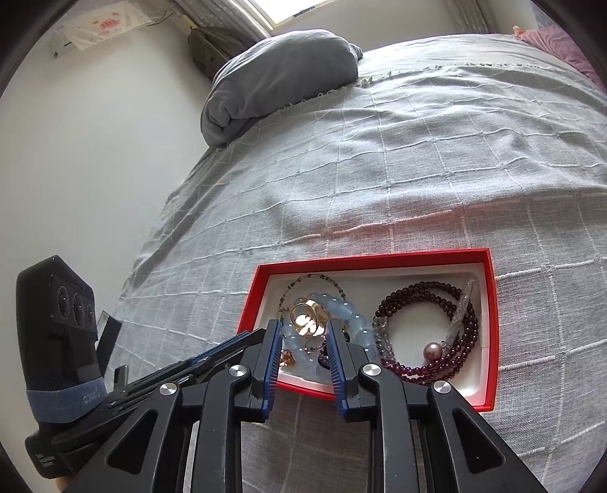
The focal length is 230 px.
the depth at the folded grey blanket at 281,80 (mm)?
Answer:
~508 mm
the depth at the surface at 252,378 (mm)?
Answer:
~75 mm
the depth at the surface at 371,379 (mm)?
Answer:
~71 mm
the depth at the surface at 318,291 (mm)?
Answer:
~173 mm
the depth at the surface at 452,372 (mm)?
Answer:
~103 mm
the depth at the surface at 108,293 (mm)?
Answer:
~957 mm
